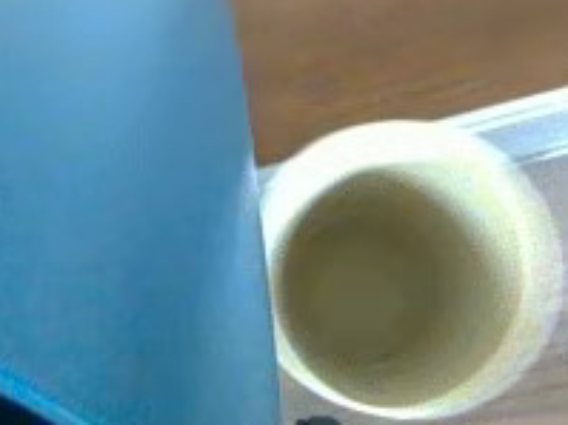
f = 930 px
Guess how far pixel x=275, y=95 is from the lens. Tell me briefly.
Somewhere near 50.5 cm.
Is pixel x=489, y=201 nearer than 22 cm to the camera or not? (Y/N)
N.
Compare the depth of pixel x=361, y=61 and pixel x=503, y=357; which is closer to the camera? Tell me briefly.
That would be pixel x=503, y=357.
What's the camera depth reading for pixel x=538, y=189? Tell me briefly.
Roughly 49.3 cm.
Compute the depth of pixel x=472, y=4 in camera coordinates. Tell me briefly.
51.0 cm.
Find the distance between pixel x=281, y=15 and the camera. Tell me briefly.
That's 51.2 cm.
